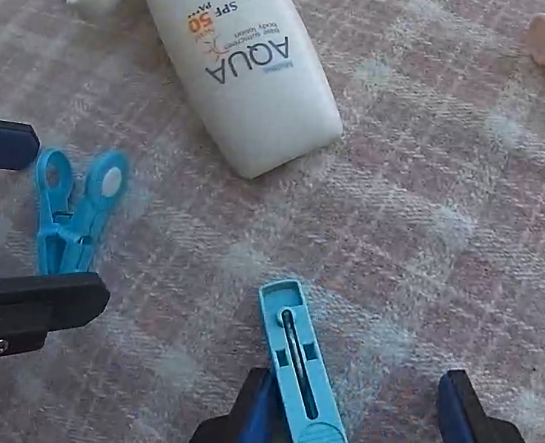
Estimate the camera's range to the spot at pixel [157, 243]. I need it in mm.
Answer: 145 millimetres
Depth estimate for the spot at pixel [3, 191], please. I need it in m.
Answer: 0.167 metres
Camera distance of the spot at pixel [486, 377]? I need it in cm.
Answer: 11.3 centimetres
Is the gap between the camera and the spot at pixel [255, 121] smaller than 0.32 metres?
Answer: yes
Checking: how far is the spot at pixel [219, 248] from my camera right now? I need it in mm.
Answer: 140 millimetres
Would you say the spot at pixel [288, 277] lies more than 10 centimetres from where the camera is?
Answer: yes
